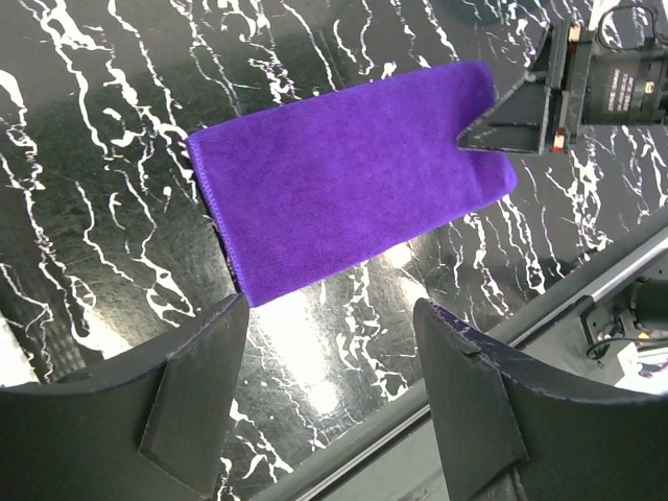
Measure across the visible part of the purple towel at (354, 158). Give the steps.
Physical size ≈ 14.4 cm
Opposite edges: (333, 93), (385, 248)
Size in pixels = √((385 − 333)² + (248 − 93)²) = 163 px
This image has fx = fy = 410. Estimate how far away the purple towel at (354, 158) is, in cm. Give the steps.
Distance = focal length × physical size / size in pixels = 410 × 14.4 / 163 = 36.2 cm
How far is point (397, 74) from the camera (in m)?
0.395
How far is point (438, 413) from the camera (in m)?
0.115
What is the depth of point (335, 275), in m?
0.368
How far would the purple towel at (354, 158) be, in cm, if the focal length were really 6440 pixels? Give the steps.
Distance = focal length × physical size / size in pixels = 6440 × 14.4 / 163 = 568.9 cm
